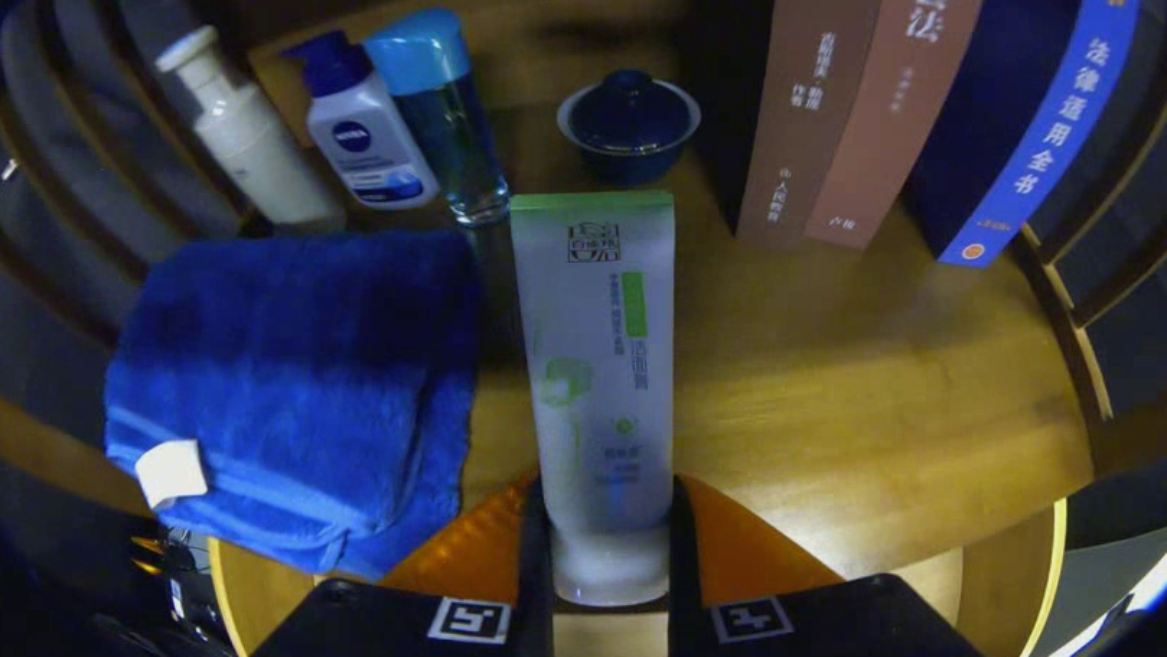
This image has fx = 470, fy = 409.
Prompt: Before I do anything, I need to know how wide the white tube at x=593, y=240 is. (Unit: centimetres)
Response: 3.2 cm

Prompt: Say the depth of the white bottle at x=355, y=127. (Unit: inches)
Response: 8.2 in

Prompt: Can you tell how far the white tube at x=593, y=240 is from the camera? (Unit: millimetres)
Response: 100 mm

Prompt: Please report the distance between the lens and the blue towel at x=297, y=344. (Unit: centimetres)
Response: 15.4 cm

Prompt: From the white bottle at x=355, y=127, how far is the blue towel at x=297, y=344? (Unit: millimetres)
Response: 136 mm

